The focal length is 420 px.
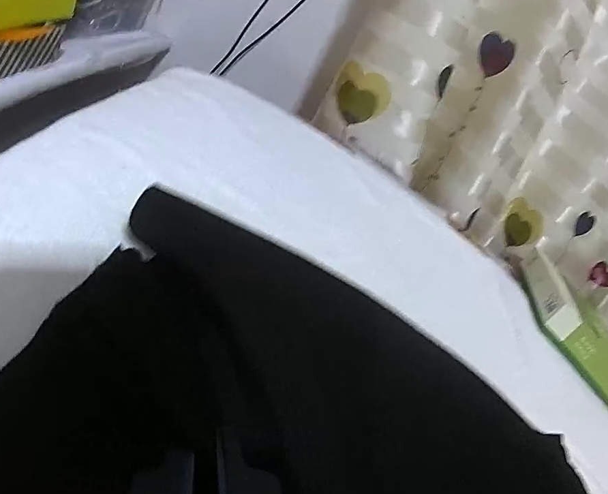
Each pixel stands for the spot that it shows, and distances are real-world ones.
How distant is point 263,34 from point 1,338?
20.92 inches

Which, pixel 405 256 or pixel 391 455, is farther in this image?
pixel 405 256

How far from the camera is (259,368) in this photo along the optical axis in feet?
0.50

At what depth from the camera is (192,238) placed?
18.6cm

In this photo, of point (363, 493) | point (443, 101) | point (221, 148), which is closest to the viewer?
point (363, 493)

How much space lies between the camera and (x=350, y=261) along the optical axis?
0.27 m

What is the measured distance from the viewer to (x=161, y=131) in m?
0.27

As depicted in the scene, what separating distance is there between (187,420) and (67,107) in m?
0.40

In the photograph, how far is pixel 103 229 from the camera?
177 millimetres

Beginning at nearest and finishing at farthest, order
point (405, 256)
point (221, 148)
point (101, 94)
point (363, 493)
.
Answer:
1. point (363, 493)
2. point (221, 148)
3. point (405, 256)
4. point (101, 94)

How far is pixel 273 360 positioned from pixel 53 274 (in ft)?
0.31

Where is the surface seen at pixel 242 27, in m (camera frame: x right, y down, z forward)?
(-0.065, -0.310, 0.528)

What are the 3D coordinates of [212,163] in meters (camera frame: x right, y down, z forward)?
(-0.059, -0.056, 0.273)

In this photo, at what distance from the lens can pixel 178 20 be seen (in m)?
0.53

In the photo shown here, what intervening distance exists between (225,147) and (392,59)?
0.24 m

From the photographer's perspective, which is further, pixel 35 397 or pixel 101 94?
pixel 101 94

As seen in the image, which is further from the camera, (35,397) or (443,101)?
(443,101)

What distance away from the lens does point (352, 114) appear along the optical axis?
0.47 meters

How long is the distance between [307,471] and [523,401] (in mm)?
242

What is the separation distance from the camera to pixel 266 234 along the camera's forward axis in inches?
9.58

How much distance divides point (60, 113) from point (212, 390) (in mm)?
379

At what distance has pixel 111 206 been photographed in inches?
7.53

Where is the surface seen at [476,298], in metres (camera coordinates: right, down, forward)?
(0.161, 0.040, 0.363)
